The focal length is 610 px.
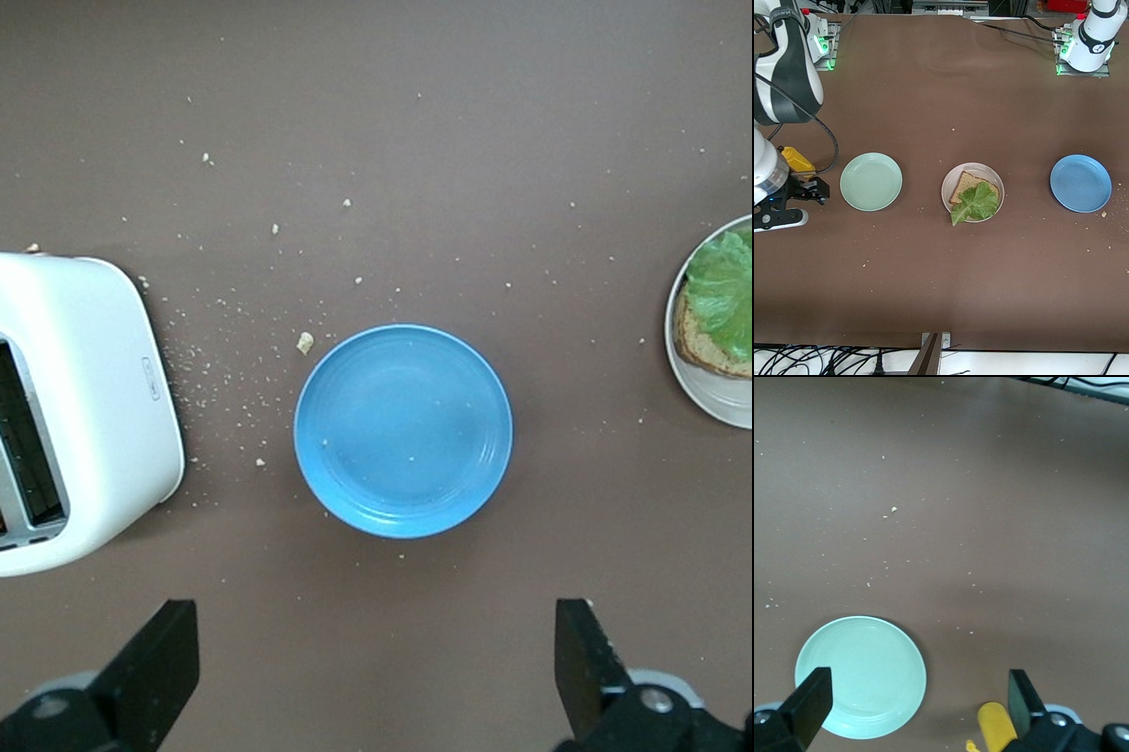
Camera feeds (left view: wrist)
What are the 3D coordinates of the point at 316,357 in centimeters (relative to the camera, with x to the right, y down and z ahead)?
(-5.3, -1.7, 56.8)

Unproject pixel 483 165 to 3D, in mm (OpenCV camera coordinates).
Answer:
(97, -189, 539)

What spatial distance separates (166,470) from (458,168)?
1.215 ft

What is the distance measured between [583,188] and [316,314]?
26.7cm

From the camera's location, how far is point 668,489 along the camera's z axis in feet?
1.860

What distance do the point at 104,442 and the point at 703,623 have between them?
0.575 m

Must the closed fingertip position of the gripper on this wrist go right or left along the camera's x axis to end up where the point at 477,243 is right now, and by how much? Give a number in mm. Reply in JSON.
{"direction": "right", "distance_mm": 91}

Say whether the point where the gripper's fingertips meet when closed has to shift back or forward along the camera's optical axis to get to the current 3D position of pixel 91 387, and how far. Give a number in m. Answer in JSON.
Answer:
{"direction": "forward", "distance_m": 0.275}

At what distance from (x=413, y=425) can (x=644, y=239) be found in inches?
10.77

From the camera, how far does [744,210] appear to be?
533mm

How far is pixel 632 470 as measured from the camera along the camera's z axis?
56.7cm

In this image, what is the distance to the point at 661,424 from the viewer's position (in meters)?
0.560

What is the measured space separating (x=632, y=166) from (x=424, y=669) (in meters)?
0.522

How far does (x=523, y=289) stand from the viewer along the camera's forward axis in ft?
1.808

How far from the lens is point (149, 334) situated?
55.4 cm

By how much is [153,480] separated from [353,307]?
8.88 inches

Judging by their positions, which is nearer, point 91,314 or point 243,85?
point 91,314

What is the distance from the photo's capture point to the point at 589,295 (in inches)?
21.61

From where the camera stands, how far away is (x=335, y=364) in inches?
21.70

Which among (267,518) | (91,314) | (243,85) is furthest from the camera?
(267,518)

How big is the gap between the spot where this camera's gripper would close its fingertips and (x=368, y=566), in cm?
44.4

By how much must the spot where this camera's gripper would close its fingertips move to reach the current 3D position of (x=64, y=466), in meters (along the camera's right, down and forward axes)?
(-0.209, -0.003, 0.256)

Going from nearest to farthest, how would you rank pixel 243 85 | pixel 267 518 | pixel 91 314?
pixel 91 314
pixel 243 85
pixel 267 518

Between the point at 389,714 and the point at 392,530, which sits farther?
the point at 389,714

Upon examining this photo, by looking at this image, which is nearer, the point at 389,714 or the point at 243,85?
the point at 243,85

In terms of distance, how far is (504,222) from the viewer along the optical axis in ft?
1.786

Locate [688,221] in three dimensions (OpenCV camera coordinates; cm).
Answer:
(28.6, -14.2, 53.7)
